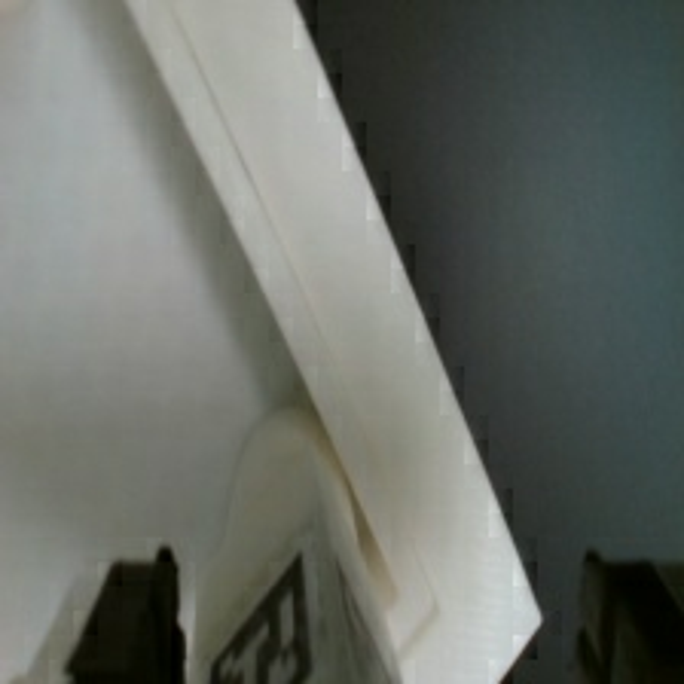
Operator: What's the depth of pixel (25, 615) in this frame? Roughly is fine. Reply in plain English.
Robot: 131 mm, roughly.
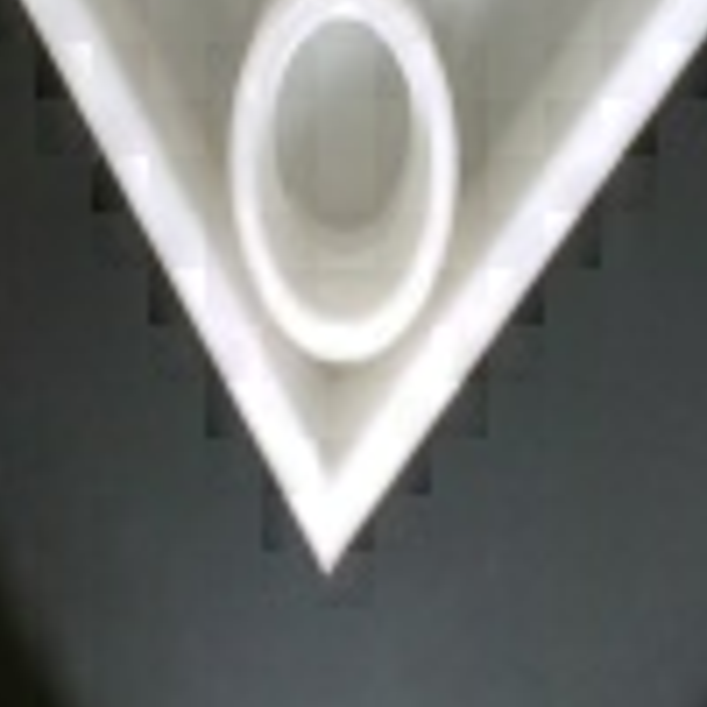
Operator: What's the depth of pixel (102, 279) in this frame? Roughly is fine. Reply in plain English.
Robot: 188 mm, roughly.
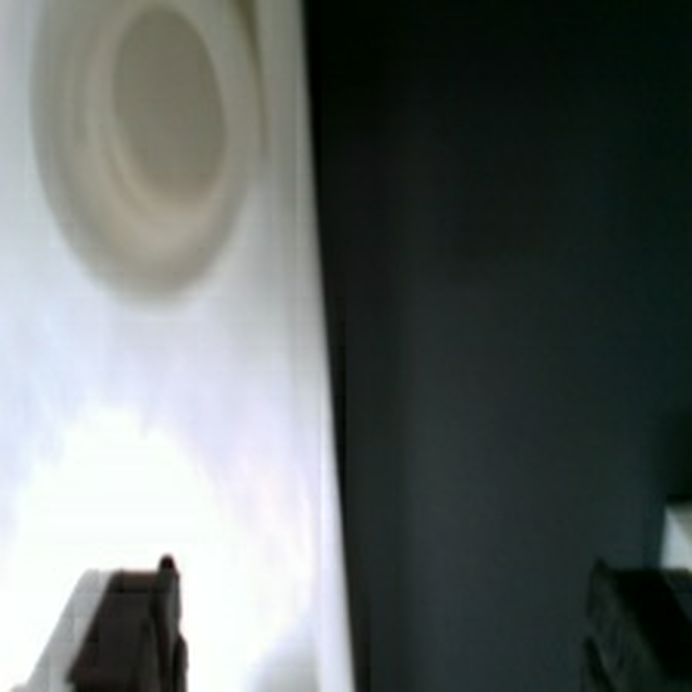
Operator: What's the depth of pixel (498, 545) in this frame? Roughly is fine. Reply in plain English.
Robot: 139 mm, roughly.
